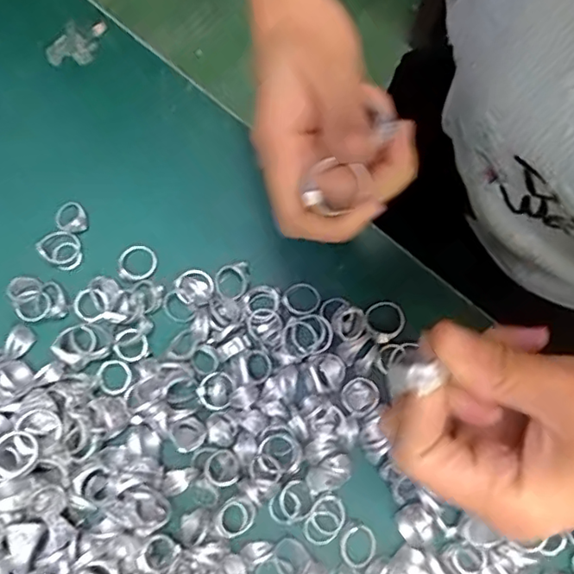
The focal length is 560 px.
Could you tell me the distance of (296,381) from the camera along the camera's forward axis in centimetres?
36.2

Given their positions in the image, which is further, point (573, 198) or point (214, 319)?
point (214, 319)

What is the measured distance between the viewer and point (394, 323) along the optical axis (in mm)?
371

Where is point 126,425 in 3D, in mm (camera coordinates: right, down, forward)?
(-103, 89, 364)

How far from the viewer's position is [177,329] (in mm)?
374

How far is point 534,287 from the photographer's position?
0.46 metres

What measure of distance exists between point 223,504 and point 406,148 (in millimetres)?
239

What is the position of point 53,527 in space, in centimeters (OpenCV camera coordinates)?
(-13.7, 14.2, 33.5)

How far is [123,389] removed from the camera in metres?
0.37

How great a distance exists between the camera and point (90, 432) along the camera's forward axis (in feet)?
1.15

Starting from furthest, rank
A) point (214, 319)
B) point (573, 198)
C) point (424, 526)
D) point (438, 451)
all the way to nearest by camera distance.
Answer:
point (214, 319), point (424, 526), point (573, 198), point (438, 451)

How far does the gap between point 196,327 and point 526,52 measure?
0.25 m

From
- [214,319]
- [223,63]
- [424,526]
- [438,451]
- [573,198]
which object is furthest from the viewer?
[223,63]

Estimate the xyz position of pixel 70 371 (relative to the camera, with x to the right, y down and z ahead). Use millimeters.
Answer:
(-141, 55, 372)

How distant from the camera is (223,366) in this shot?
1.200 feet

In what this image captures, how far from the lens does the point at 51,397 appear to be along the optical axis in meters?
0.36

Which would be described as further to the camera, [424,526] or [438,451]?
[424,526]

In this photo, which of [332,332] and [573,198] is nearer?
[573,198]

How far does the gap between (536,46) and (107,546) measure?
0.34 meters

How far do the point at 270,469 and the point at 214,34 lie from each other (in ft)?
3.50

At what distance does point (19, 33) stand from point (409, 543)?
43.6 centimetres

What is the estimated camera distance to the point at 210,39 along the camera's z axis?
3.910 feet

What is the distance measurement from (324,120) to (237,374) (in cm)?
19.0
